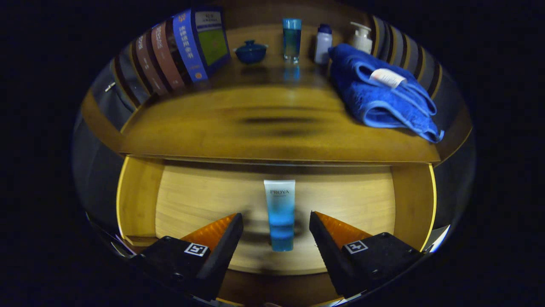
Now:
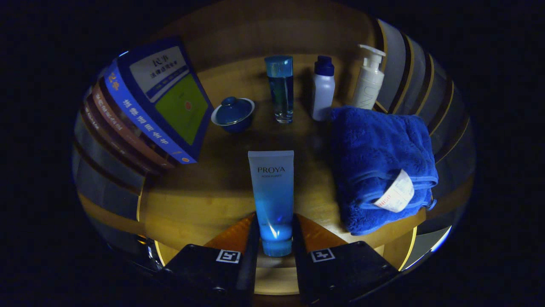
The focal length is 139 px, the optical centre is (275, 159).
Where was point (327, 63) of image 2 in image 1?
[326, 26]
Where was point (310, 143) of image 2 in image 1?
[310, 71]
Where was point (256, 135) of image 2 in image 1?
[265, 66]
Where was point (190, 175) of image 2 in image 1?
[198, 87]
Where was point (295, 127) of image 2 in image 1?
[299, 65]
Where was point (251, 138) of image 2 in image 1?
[260, 67]
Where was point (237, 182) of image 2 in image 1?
[242, 84]
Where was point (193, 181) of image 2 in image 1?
[199, 89]
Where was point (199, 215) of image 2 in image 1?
[194, 107]
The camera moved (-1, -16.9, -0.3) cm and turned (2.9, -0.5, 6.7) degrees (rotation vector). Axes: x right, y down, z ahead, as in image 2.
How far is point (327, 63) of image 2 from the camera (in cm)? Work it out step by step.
Same point in image 1: (326, 26)
Lens distortion: too large to triangulate
Estimated depth ≈ 14.9 cm
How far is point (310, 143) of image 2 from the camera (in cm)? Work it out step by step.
Same point in image 1: (310, 71)
Lens distortion: too large to triangulate
Estimated depth ≈ 23.8 cm
